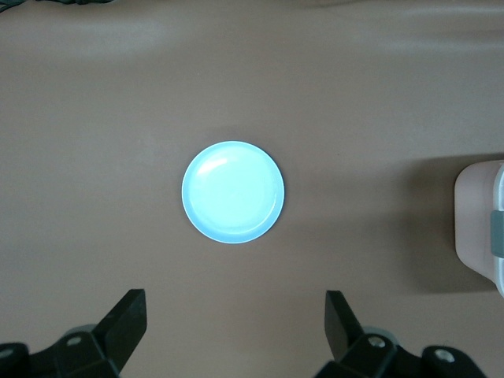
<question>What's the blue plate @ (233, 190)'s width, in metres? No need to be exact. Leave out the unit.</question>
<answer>0.18</answer>
